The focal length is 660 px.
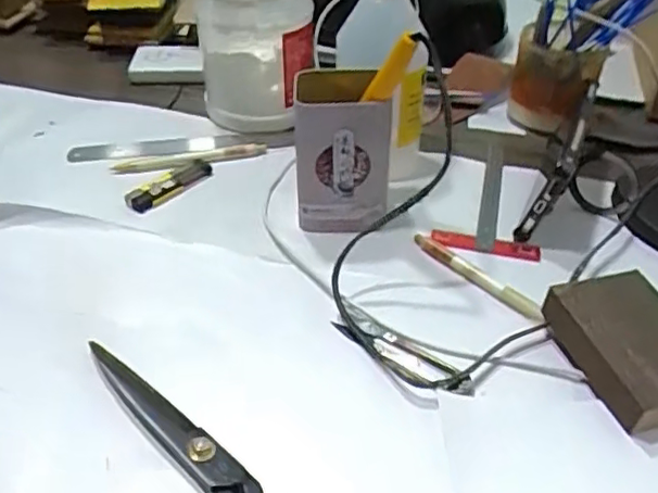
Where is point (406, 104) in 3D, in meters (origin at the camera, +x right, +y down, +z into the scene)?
(0.066, -0.120, 0.562)

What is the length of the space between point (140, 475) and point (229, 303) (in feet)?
0.456

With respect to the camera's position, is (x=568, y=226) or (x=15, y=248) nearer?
(x=15, y=248)

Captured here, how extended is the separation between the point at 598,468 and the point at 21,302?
16.08 inches

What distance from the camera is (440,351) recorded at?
1.483ft

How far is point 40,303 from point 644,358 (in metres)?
0.410

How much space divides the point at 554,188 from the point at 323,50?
36.1cm

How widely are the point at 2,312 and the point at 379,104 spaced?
0.313m

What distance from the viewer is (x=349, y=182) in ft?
1.744

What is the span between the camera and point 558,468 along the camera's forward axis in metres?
0.412

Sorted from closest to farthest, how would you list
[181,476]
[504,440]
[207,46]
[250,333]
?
[181,476] → [504,440] → [250,333] → [207,46]

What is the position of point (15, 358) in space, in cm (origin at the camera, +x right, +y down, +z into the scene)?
(-21.0, 7.5, 44.4)

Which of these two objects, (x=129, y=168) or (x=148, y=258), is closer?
(x=148, y=258)

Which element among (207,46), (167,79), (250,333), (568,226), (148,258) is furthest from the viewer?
(167,79)

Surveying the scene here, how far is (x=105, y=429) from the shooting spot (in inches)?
16.09

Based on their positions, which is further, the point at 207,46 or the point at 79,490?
the point at 207,46

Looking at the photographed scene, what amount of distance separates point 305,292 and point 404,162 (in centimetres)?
18.8

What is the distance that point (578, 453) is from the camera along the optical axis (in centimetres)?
41.3

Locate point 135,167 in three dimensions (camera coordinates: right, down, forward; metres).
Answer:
(-0.185, -0.075, 0.632)

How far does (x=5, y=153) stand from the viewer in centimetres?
65.1

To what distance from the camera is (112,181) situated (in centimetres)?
61.3

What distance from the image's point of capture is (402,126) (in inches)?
22.78

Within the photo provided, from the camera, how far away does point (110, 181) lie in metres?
0.613
